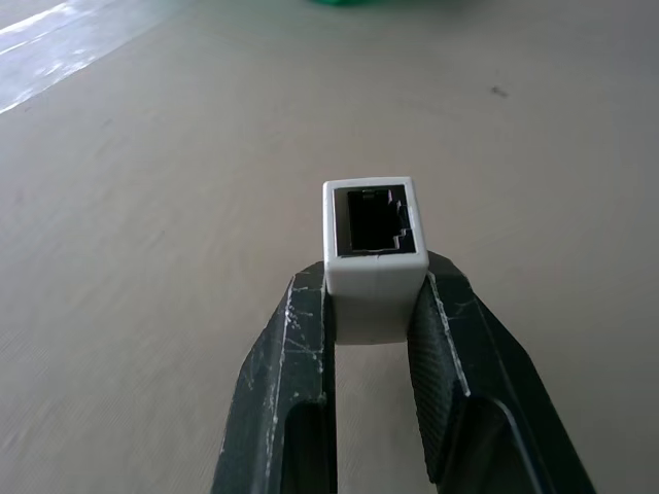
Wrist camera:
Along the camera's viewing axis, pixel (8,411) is 10.3 centimetres out.
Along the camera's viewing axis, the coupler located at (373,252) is 7.6 centimetres out.
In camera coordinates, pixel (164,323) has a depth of 11.9 centimetres.
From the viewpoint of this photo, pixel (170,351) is 11.4 centimetres away.
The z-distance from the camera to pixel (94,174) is 15.6 centimetres.
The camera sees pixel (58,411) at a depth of 10.4 centimetres.
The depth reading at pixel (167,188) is 15.2 centimetres.
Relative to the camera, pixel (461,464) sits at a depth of 6.4 centimetres.
